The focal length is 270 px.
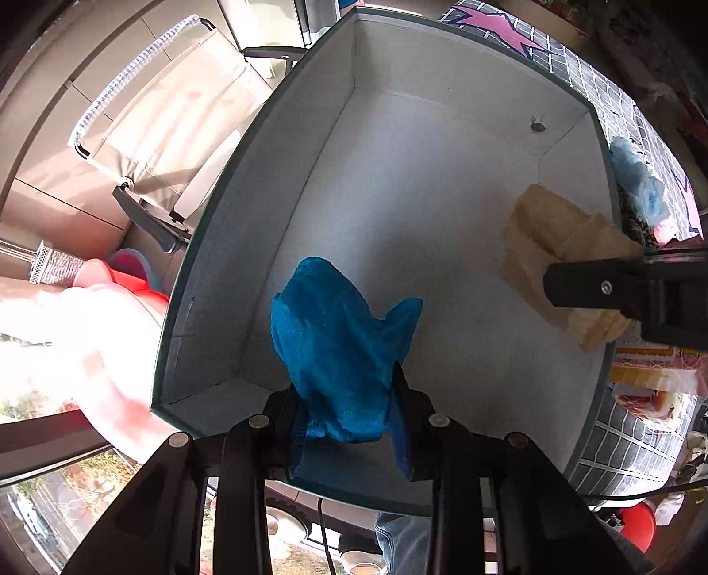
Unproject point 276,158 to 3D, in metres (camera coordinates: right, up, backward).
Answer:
(-0.038, 0.078, -0.128)

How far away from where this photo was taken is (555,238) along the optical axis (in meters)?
0.092

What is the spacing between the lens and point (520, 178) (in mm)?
189

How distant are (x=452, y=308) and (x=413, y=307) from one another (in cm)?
7.2

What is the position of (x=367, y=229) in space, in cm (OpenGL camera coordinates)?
(1.4, 5.1, -18.8)

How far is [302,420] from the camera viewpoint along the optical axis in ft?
0.288

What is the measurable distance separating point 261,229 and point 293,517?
0.644 metres

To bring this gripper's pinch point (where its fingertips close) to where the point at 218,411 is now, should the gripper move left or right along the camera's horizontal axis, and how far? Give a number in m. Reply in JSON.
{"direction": "left", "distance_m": 0.063}

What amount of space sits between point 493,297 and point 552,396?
3.39 inches

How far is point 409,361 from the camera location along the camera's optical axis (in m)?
0.179

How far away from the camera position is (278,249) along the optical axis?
0.189 meters

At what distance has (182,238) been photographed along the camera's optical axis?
0.354 meters

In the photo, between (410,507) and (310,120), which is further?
(310,120)

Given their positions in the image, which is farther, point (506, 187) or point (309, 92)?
point (506, 187)

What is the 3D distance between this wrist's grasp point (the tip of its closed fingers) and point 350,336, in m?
0.043

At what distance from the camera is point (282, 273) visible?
187mm

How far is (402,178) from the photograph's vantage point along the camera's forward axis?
191mm

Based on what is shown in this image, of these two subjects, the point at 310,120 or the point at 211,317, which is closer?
the point at 211,317

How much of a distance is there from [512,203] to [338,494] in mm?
235

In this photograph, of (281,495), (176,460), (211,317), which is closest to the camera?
(176,460)

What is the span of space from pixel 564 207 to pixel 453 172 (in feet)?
0.396

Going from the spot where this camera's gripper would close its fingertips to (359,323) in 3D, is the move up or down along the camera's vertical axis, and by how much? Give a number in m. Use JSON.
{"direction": "up", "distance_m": 0.027}

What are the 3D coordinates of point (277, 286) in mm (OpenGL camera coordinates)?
(-49, 11, -187)

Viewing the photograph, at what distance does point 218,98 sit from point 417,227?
23.08 inches

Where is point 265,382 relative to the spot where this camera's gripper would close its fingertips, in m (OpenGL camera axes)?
(-0.057, -0.022, -0.049)

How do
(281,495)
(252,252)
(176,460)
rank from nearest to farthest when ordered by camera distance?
(176,460) → (252,252) → (281,495)

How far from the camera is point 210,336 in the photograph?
0.125 meters
